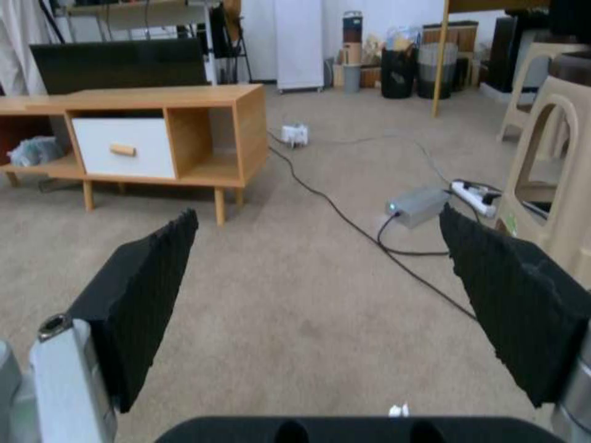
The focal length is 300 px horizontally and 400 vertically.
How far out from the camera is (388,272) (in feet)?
3.164

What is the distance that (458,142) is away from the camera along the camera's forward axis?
190.4 cm

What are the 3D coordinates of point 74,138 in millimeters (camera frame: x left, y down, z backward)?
(958, -270, -1287)

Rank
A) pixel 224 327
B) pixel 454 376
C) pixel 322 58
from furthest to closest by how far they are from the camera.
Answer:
pixel 322 58 → pixel 224 327 → pixel 454 376

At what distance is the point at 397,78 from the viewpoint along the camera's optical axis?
296.7cm

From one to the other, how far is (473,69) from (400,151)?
7.067ft

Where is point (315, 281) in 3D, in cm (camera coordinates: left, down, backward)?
(-6.1, 14.3, -95.3)

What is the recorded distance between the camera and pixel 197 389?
68.5 cm

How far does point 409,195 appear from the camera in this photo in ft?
4.104

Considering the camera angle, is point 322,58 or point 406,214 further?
point 322,58

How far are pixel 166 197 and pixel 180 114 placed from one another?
40.9 cm

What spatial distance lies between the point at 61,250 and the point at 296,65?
2886 mm

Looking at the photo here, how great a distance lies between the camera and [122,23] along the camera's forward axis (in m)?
2.445

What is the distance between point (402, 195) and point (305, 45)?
2590 mm

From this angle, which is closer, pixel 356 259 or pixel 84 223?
pixel 356 259

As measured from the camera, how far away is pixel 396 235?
1.125 m

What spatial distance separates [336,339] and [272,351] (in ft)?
0.542

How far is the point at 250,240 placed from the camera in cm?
116.0

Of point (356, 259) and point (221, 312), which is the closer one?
point (221, 312)

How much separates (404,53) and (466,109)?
75.4cm

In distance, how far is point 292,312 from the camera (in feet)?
2.809

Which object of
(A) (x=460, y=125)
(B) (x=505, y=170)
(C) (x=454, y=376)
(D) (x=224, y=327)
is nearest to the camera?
(C) (x=454, y=376)

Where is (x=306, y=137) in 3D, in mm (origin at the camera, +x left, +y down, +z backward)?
(-65, -412, -1965)
